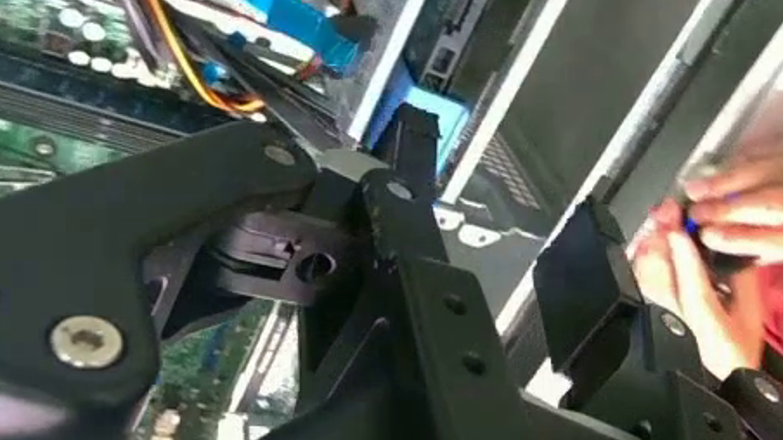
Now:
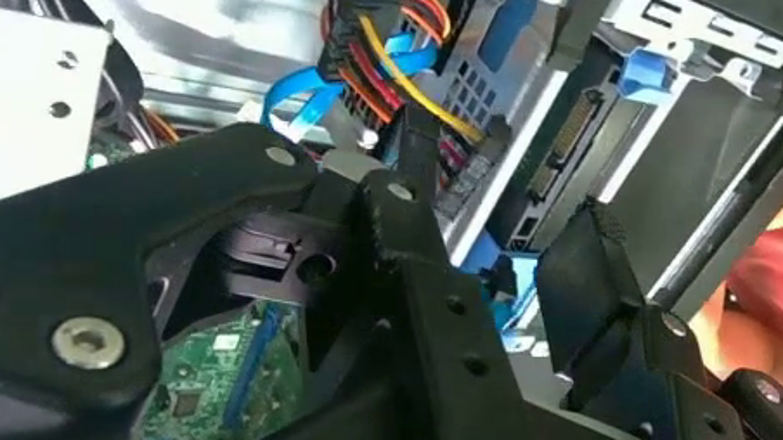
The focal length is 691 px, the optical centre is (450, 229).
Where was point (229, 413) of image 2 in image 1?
[208, 352]
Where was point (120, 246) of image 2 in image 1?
on the gripper
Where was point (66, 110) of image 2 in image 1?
out of view
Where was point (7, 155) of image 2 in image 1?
out of view
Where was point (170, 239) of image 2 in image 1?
on the gripper
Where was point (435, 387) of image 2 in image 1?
on the gripper
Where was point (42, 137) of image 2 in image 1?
out of view
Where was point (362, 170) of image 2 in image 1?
on the gripper
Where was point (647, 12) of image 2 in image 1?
out of view
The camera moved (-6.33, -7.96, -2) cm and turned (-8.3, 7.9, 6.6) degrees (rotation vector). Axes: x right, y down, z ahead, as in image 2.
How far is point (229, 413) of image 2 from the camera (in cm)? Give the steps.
In image 1: (208, 352)
Lens distortion: small
Without the rotation = (208, 352) rotated by (8.3, -7.9, -6.6) degrees = (112, 288)
Parallax in y = 288 - 413 = -125 px
Pixels from centre = 288 - 229 = 59 px
Depth = (focal length * move down - pixels from centre * move ahead) / parallax = (691 * (-7.96) - 59 * (-2)) / (-125) = (-5500.36 - (-118)) / (-125) = -5382.36 / (-125) = 43.1 cm
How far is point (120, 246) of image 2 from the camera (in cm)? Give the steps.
In image 1: it moves with the camera, so can't triangulate
Depth by eye ~ 7.5 cm
